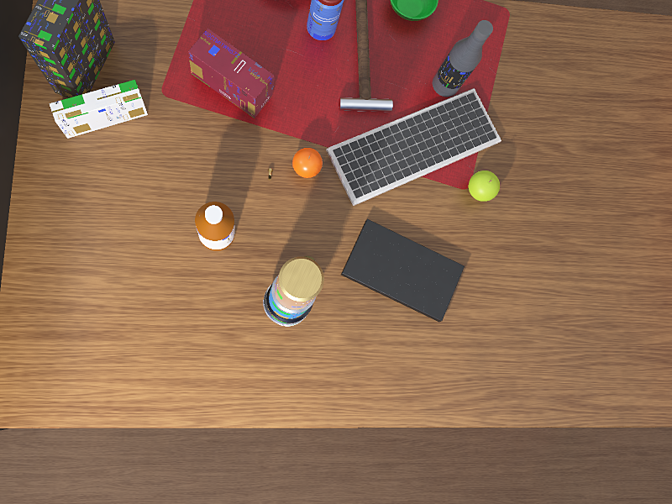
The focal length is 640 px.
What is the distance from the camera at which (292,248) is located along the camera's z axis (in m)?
1.268

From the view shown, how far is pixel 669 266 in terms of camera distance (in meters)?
1.382

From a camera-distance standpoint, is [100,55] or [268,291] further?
[100,55]

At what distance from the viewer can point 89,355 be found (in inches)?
46.22

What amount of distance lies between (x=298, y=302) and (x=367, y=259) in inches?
14.09

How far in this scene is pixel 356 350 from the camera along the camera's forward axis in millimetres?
1248

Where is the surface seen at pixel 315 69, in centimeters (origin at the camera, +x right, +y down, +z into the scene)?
(-4.4, -38.7, 134.8)

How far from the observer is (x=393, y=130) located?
132.9cm

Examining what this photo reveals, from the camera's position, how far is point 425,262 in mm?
1280

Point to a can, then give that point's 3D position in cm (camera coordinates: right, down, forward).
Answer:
[298, 282], at (-5.4, 4.4, 91.6)

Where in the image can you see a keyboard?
(412, 146)

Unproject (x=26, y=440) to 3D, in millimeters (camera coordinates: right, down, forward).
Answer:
(-965, 588, 1986)

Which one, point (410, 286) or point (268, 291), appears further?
point (410, 286)

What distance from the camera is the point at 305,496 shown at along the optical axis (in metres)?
2.075

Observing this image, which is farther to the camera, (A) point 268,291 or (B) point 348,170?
(B) point 348,170

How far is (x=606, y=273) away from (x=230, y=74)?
88.0 centimetres

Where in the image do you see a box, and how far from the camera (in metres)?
(402,270), 1.270 metres

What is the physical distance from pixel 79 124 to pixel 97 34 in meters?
0.173

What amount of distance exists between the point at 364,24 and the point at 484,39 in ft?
0.962

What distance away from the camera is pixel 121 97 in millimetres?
1187
